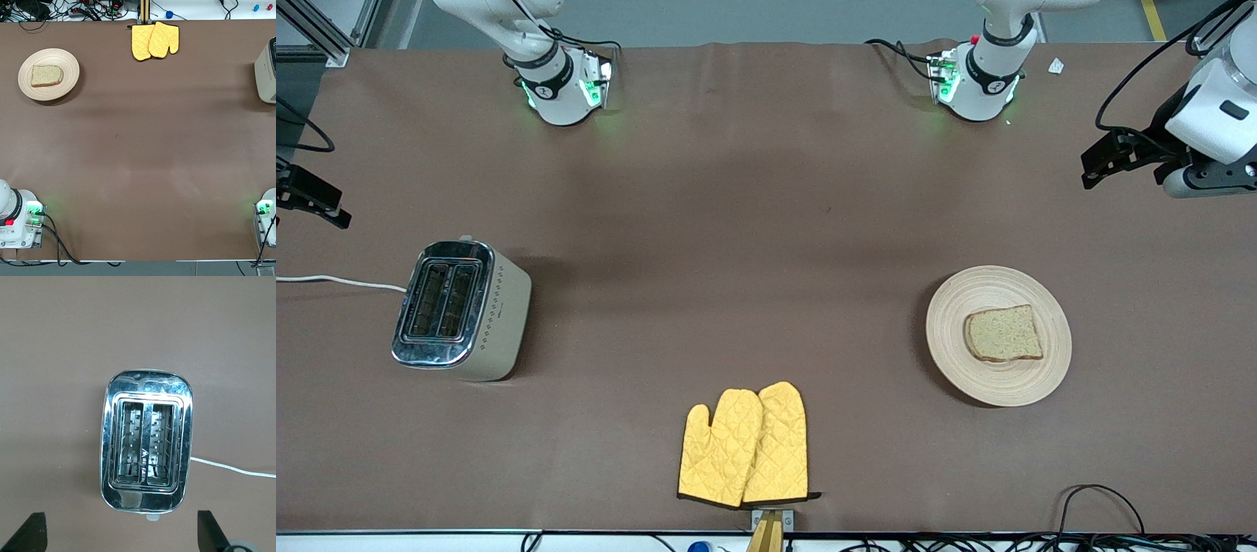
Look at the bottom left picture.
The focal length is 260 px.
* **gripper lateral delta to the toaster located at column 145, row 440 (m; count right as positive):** +0.025
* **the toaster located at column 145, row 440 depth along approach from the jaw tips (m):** 0.279
